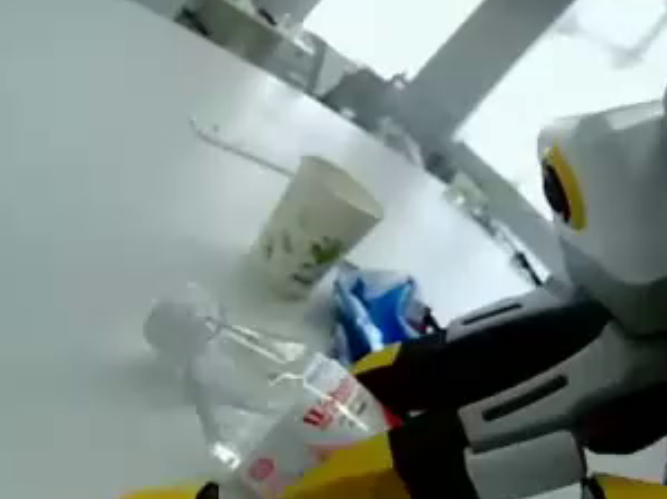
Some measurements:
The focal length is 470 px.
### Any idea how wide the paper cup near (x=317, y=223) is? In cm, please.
Approximately 5 cm.

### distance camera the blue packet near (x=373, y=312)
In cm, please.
Approximately 32 cm.

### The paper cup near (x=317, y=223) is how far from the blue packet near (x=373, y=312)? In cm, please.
Approximately 8 cm.

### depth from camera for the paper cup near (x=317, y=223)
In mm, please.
Approximately 284 mm.

